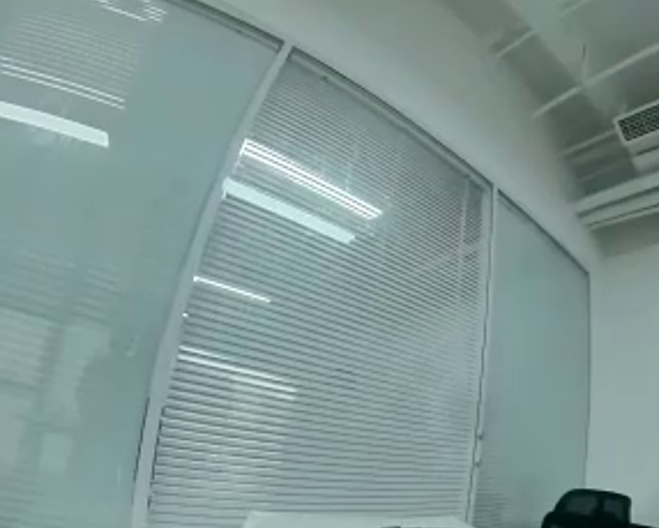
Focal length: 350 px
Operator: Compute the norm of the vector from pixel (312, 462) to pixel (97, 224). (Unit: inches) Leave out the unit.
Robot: 30
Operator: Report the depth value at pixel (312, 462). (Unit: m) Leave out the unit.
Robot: 0.79
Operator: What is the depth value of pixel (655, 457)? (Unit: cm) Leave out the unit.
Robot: 107
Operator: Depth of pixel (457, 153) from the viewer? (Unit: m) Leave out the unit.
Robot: 1.42
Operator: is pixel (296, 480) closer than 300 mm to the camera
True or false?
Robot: false
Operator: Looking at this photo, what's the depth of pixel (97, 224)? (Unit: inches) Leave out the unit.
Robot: 30
